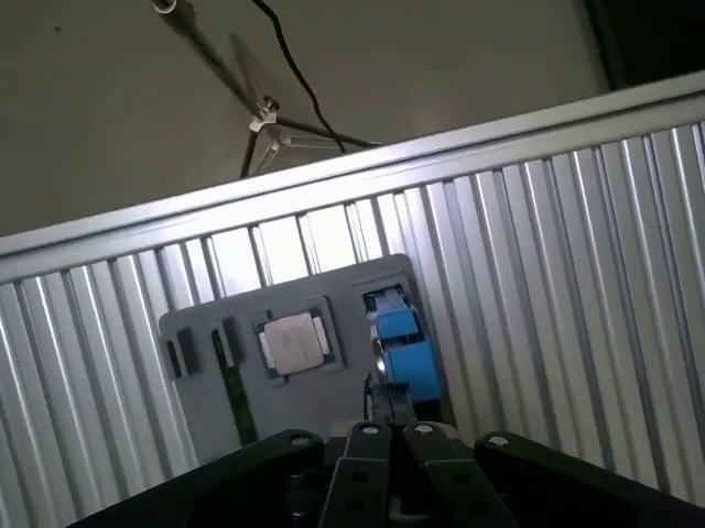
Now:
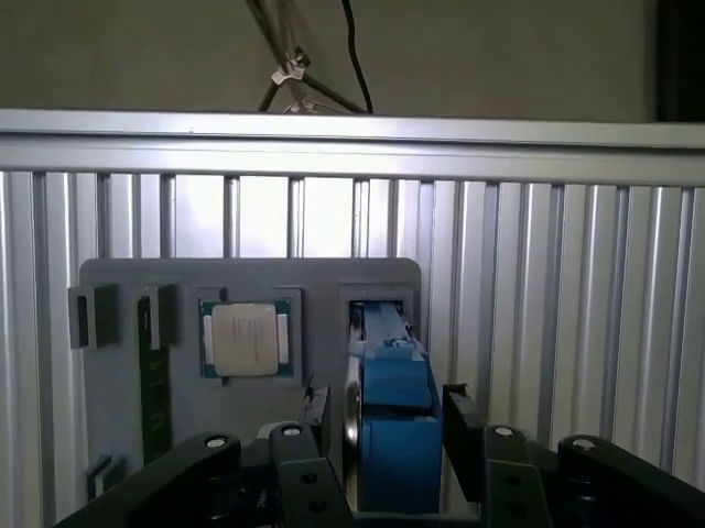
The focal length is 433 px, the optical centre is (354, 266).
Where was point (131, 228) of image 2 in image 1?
[188, 283]
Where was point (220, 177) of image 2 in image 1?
[244, 228]
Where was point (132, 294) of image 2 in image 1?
[202, 331]
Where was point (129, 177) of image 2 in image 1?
[177, 246]
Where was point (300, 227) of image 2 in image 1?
[312, 250]
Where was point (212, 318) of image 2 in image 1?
[265, 334]
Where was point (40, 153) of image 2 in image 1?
[109, 245]
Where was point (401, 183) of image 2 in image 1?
[379, 198]
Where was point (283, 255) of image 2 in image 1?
[305, 274]
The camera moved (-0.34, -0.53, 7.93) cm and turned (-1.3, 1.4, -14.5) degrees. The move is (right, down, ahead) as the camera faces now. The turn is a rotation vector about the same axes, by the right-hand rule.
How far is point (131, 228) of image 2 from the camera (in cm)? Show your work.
In image 1: (188, 283)
Lens distortion: small
With the camera's turn undone = (188, 283) rotated by (1.3, -1.4, 14.5) degrees = (178, 230)
Shift in x = 178 - 131 = 47 px
Pixels from centre = 178 - 354 = -176 px
Depth = (focal length * move right - pixels from centre * move ahead) / shift = (433 * (-0.34) - (-176) * 7.93) / 47 = (-147.22 - (-1395.68)) / 47 = 1248.46 / 47 = 26.6 cm
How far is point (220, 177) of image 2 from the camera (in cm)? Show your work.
In image 1: (244, 228)
Lens distortion: small
With the camera's turn undone = (244, 228) rotated by (1.3, -1.4, 14.5) degrees = (247, 190)
Shift in x = 247 - 220 = 27 px
Pixels from centre = 247 - 354 = -107 px
Depth = (focal length * move right - pixels from centre * move ahead) / shift = (433 * (-0.34) - (-107) * 7.93) / 27 = (-147.22 - (-848.51)) / 27 = 701.29 / 27 = 26.0 cm
